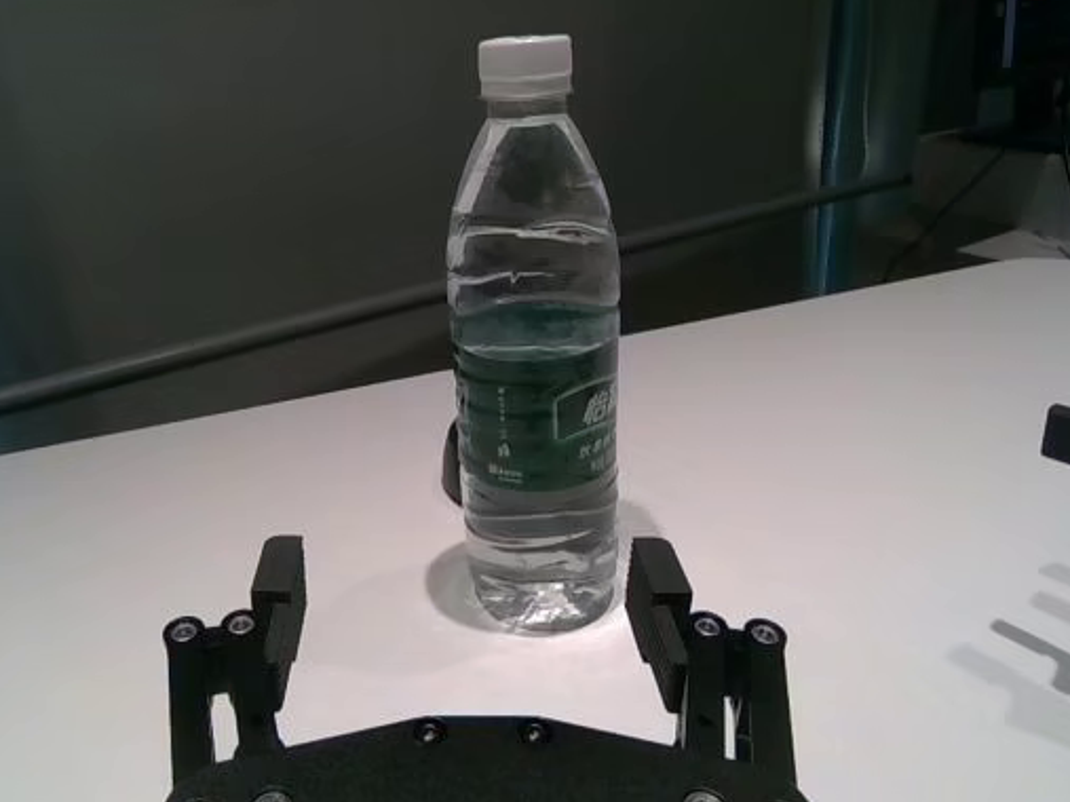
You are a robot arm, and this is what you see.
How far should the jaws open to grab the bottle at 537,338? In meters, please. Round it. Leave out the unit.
0.06

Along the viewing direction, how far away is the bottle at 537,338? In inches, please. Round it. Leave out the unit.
11

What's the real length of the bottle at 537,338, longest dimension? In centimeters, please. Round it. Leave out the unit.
22

